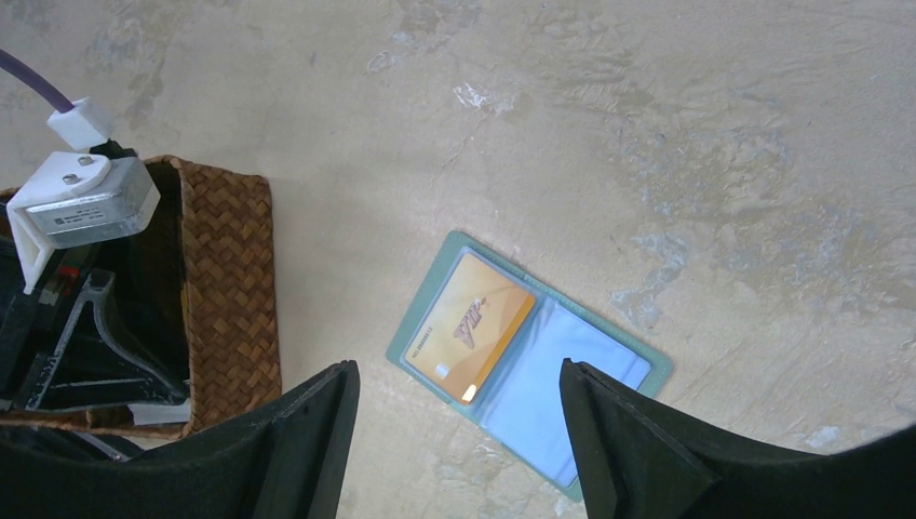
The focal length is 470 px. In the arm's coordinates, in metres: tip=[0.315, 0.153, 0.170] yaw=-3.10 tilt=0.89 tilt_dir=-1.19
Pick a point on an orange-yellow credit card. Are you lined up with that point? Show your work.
Orange-yellow credit card: at (482, 307)
Spot straight below the gripper: (553, 342)
Gap right in the picture: about -0.046 m
Gap up in the picture: about 0.022 m
Picture right, in the arm's axes = (cos(yaw), sin(yaw)) = (cos(-3.10), sin(-3.10)) = (-0.999, -0.042)
Picture up, in the arm's axes = (-sin(yaw), cos(yaw)) = (0.042, -0.999)
Move = gap right * picture right + gap up * picture up = -0.046 * (-0.999, -0.042) + 0.022 * (0.042, -0.999) = (0.047, -0.020) m
New position = tip + move = (0.315, 0.153) + (0.047, -0.020) = (0.362, 0.133) m
Length of the move = sqrt(0.047^2 + (-0.020)^2) = 0.051 m
Lined up (within 0.02 m)? 0.051 >= 0.02, so no
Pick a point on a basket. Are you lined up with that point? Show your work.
Basket: at (211, 226)
Spot straight below the gripper: (553, 342)
Gap right in the picture: about -0.223 m
Gap up in the picture: about 0.079 m
Picture right, in the arm's axes = (cos(yaw), sin(yaw)) = (cos(-3.10), sin(-3.10)) = (-0.999, -0.042)
Picture up, in the arm's axes = (-sin(yaw), cos(yaw)) = (0.042, -0.999)
Move = gap right * picture right + gap up * picture up = -0.223 * (-0.999, -0.042) + 0.079 * (0.042, -0.999) = (0.226, -0.070) m
New position = tip + move = (0.315, 0.153) + (0.226, -0.070) = (0.541, 0.083) m
Length of the move = sqrt(0.226^2 + (-0.070)^2) = 0.237 m
Lined up (within 0.02 m)? 0.237 >= 0.02, so no
